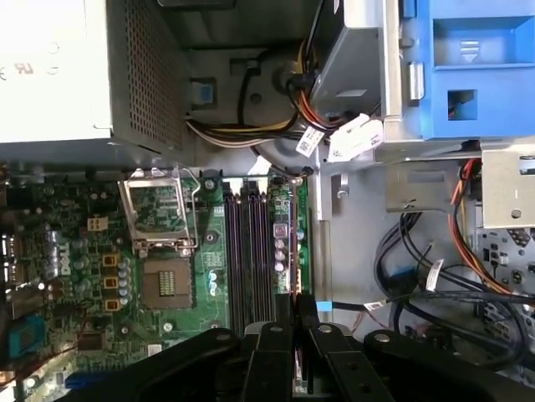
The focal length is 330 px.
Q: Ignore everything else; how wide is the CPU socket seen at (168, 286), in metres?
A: 0.040 m wide.
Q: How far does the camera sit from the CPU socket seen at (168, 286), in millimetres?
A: I'd estimate 272 mm.
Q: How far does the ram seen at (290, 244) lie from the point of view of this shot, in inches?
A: Estimated at 10.2 in.
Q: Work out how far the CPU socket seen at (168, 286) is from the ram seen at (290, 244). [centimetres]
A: Estimated: 10.7 cm.
